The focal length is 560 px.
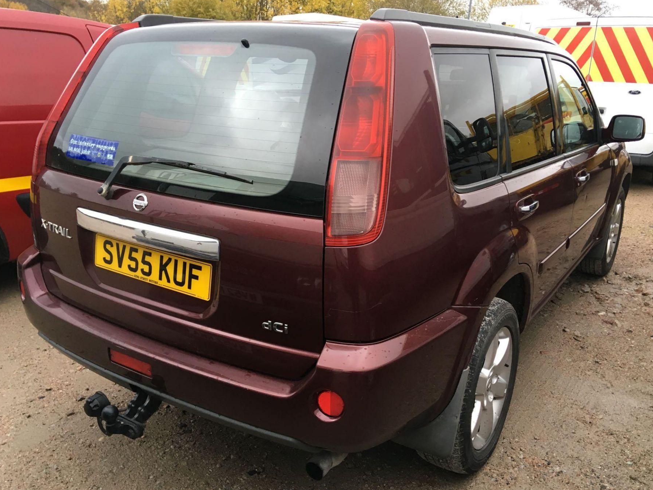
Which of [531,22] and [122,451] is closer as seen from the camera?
[122,451]

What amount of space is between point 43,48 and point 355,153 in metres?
3.39

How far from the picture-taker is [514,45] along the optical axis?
8.29 ft

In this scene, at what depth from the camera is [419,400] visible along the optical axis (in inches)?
72.0

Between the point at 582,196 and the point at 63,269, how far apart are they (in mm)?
2723

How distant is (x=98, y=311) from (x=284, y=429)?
34.0 inches

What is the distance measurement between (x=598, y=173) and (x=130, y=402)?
302 cm

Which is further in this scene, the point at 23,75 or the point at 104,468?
the point at 23,75

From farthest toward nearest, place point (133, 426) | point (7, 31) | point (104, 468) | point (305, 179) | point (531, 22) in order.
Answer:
1. point (531, 22)
2. point (7, 31)
3. point (104, 468)
4. point (133, 426)
5. point (305, 179)

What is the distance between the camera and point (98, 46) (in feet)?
7.68

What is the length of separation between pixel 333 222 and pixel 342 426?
2.00 ft

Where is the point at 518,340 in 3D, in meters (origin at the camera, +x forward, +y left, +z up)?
(2.46, -0.85, -0.42)

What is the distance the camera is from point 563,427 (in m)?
2.69

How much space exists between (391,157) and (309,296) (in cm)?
47

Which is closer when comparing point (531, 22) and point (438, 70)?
point (438, 70)

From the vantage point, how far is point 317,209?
162 cm

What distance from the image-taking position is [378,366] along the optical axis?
1621 mm

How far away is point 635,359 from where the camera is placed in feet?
11.0

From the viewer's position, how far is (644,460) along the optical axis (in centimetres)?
247

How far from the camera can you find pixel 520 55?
2574 millimetres

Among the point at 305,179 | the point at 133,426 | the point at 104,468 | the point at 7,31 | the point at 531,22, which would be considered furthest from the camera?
the point at 531,22

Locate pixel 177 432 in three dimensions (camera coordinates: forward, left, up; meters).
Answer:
(2.60, 0.69, -0.87)

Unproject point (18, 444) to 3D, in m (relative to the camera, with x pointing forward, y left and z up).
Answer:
(2.48, 1.36, -0.88)
